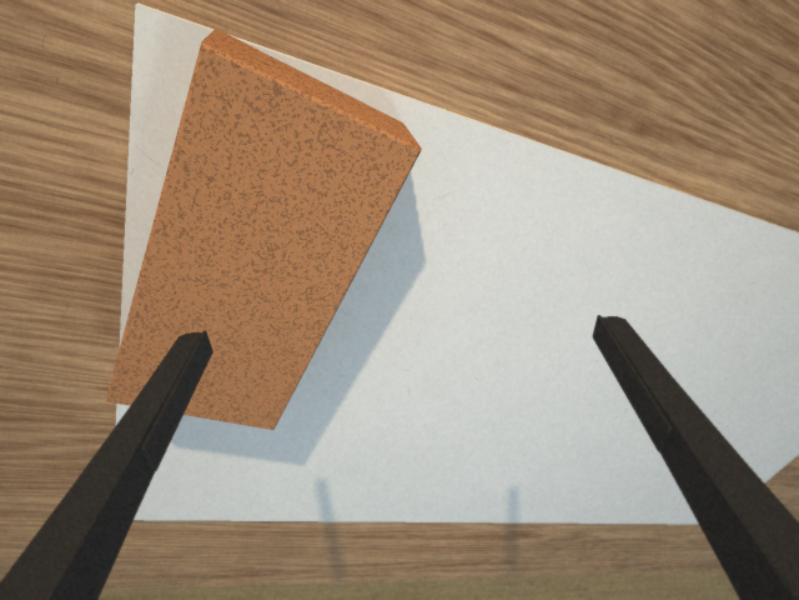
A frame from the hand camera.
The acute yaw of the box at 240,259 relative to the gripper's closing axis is 60 degrees.
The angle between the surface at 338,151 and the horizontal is 0 degrees.
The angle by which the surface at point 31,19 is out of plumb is 90 degrees.
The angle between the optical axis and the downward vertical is 37 degrees.
